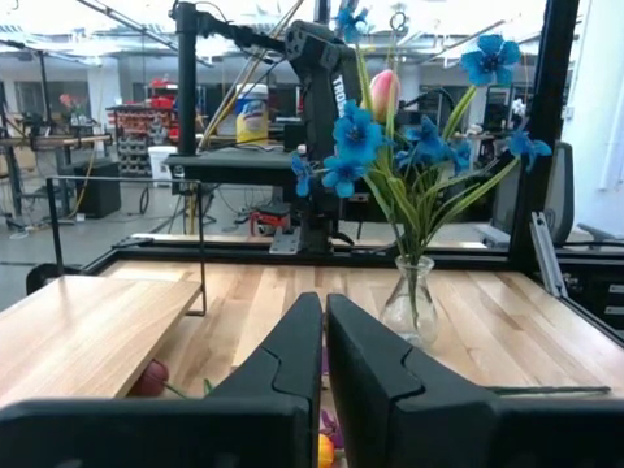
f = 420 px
Let me know whether pixel (307, 38) is farther from the camera than 1 metre. (yes/no)
no
Could you estimate how much farther pixel (588, 251) is from the camera than pixel (359, 378)?
0.854 metres
distance from camera to pixel (525, 213)?
0.842 metres
What distance separates pixel (148, 312) from the camera?
0.515 metres
Find the distance between pixel (148, 312) and pixel (525, 213).
0.714 metres
Need depth of pixel (534, 347) from the camera.
0.595 metres
